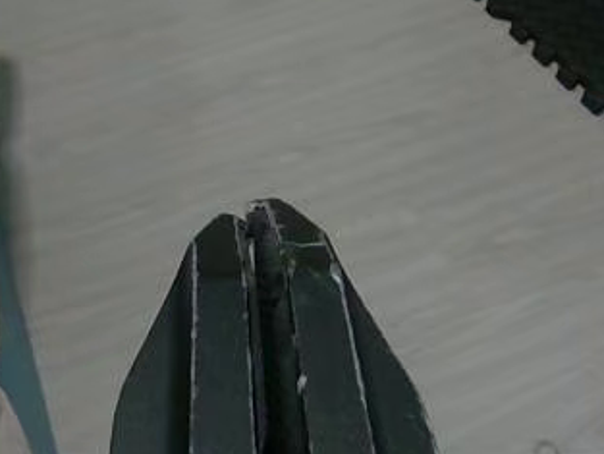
### Check whether the surface at (479,190) lies at a greater depth than the surface at (334,427). Yes or no?
Yes.

### depth from camera for the surface at (130,215)
Use a full sentence.
From the lens, the surface at (130,215) is about 101.6 cm away.

### I want to know how far the surface at (294,184) is from the camera. Use a full sentence.
From where the picture was taken, the surface at (294,184) is about 105.5 cm away.

